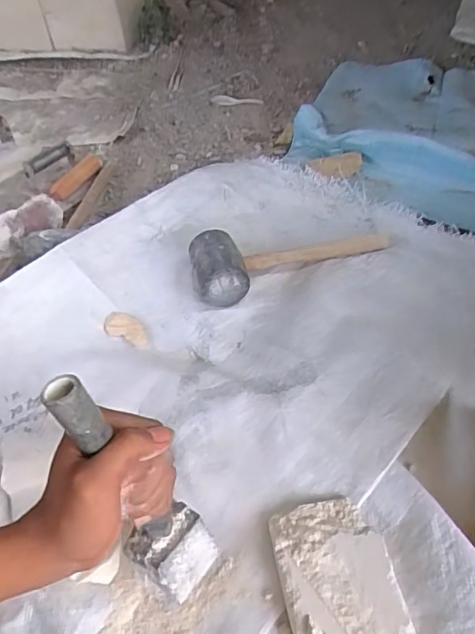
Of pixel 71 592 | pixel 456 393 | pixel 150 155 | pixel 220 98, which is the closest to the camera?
pixel 71 592

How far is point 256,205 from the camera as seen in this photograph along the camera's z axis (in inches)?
32.42

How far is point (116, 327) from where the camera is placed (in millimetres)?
691

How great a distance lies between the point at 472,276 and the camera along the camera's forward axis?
68.9 cm

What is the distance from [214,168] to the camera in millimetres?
861

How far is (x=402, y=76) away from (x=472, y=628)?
104.9cm

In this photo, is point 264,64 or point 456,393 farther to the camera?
point 264,64

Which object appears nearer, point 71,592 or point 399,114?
point 71,592

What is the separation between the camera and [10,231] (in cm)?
77.7

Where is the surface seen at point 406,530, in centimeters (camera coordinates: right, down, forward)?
(16.0, 20.1, 47.7)

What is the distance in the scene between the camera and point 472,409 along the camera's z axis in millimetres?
560

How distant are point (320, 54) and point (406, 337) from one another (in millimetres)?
942

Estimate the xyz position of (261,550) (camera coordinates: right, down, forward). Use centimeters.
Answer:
(2.3, 22.1, 48.0)

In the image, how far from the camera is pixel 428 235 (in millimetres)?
753

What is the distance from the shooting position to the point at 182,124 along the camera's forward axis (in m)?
1.051

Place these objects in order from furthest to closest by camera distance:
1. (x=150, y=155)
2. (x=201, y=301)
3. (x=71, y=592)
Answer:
1. (x=150, y=155)
2. (x=201, y=301)
3. (x=71, y=592)

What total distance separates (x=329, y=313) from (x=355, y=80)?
26.97 inches

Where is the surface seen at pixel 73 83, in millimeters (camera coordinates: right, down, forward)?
(-402, -574, 1240)

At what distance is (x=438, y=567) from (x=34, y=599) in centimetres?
36.7

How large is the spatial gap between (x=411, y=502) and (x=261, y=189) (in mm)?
540

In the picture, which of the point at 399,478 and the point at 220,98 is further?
the point at 220,98

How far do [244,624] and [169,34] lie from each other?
4.596 feet

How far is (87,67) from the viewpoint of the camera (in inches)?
50.62
